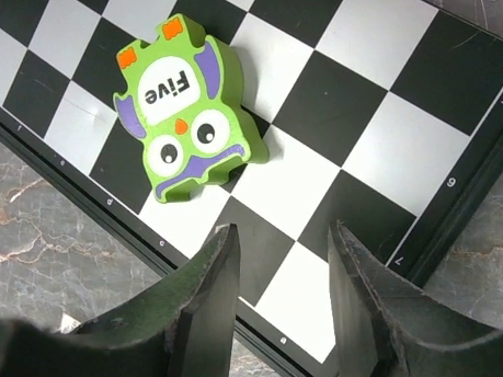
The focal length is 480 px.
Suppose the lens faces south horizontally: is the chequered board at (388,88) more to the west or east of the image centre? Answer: west
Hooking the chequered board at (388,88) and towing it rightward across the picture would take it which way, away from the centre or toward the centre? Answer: away from the centre
